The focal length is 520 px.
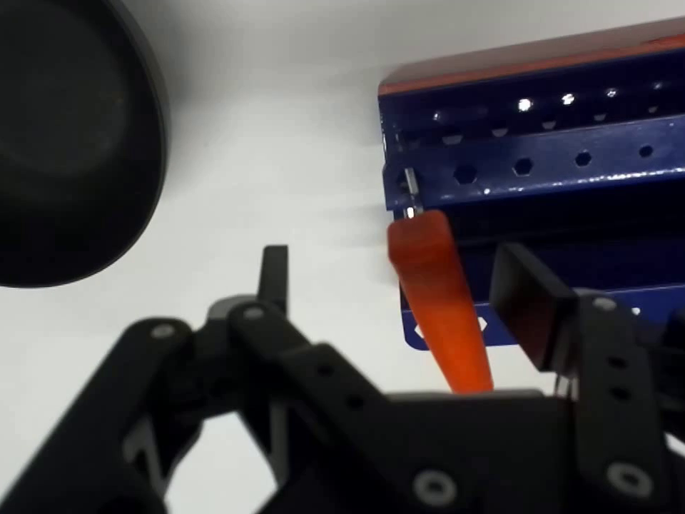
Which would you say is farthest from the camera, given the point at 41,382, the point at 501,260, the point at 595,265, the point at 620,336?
the point at 41,382

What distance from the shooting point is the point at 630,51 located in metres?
0.219

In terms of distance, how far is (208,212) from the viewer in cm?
27.1

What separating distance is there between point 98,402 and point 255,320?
1.47 inches

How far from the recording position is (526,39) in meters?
0.230

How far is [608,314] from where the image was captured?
124 millimetres

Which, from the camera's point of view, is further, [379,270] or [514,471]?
[379,270]

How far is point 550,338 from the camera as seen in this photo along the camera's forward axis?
137mm

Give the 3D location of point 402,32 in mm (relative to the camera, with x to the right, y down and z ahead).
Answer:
(26, -99, 232)

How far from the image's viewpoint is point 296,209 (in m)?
0.264

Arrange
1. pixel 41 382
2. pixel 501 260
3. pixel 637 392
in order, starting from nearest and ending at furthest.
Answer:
pixel 637 392 → pixel 501 260 → pixel 41 382

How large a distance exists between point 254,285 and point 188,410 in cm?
17.5

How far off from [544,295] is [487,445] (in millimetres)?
65

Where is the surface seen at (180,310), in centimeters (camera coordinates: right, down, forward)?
(-9.3, 3.1, 29.6)

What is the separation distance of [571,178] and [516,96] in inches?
1.58

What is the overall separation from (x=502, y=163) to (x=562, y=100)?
0.035 metres

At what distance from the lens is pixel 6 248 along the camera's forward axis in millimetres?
265

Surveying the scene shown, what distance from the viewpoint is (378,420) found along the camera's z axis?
78mm

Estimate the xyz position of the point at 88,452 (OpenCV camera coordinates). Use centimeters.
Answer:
(-3.8, 2.9, 7.7)

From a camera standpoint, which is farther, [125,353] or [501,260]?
[501,260]

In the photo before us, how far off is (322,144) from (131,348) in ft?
0.549

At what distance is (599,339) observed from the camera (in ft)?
0.352

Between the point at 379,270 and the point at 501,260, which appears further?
the point at 379,270
